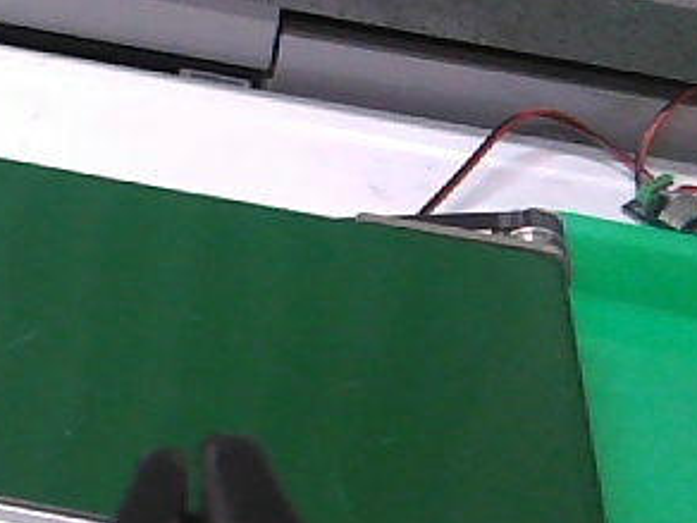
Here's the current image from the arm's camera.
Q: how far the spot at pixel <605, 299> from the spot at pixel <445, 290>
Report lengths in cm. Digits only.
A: 13.5
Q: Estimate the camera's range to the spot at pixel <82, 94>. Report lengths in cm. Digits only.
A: 56.9
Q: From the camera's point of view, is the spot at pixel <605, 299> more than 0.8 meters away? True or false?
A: false
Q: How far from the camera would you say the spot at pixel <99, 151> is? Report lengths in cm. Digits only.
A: 53.7
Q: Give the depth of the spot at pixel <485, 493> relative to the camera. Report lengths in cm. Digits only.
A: 34.7
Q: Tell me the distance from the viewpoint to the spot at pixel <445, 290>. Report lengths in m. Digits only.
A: 0.410
